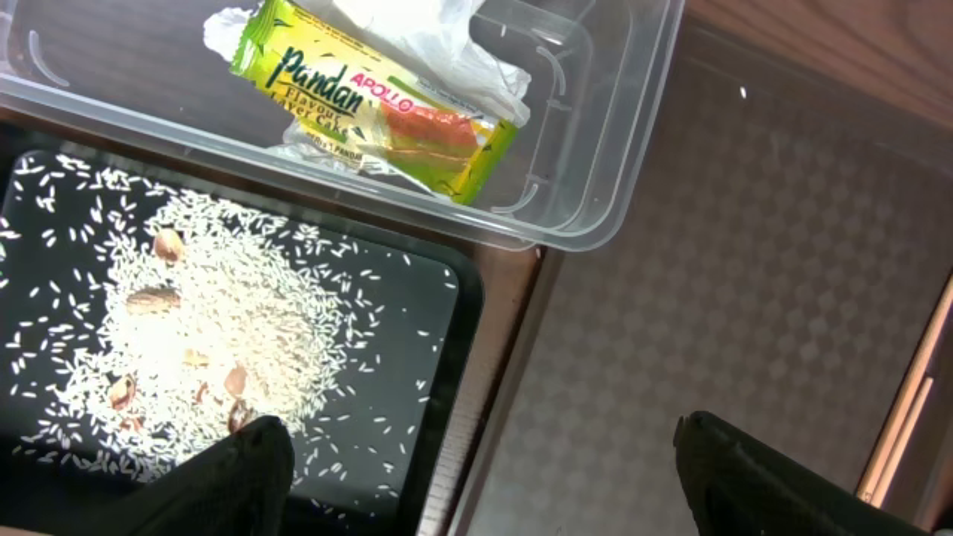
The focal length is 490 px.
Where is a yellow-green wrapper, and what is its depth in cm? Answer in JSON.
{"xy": [368, 109], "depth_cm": 24.6}
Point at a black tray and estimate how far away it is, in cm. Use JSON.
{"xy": [432, 305], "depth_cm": 28.9}
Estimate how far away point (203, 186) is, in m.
0.269
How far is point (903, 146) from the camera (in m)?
0.321
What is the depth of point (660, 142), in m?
0.301
